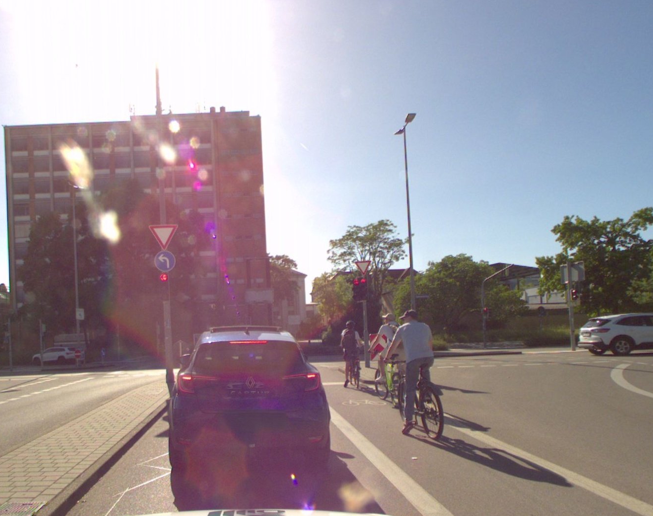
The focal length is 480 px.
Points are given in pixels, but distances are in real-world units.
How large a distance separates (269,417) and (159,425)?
3200 millimetres

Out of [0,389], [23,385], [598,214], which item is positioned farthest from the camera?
[598,214]

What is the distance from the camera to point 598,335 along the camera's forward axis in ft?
69.1

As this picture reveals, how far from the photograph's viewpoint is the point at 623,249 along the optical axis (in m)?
48.8

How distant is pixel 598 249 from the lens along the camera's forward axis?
5176 cm

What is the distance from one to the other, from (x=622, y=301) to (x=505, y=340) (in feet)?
56.2

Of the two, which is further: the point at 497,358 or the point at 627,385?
the point at 497,358

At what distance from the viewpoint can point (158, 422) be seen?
7352mm

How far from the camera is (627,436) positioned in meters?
7.10

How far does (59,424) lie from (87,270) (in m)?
46.1

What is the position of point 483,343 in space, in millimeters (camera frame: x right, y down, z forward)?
(12932, 7448, 43657)

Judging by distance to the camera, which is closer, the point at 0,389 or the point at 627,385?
the point at 627,385

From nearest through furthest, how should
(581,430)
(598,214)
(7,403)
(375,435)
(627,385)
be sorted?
(375,435)
(581,430)
(7,403)
(627,385)
(598,214)

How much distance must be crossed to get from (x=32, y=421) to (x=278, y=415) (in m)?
5.67

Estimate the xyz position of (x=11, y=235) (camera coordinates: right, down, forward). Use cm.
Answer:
(-5217, -415, 7212)

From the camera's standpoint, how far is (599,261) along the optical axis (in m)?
49.6

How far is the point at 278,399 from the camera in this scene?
483 cm

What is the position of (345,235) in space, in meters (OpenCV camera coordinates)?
(1.99, -2.94, 69.64)

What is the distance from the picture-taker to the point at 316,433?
4.92m

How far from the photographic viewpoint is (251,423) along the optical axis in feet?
15.5

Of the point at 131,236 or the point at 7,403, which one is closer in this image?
the point at 7,403

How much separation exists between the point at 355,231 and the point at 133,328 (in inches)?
1330

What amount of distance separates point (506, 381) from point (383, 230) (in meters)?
56.0
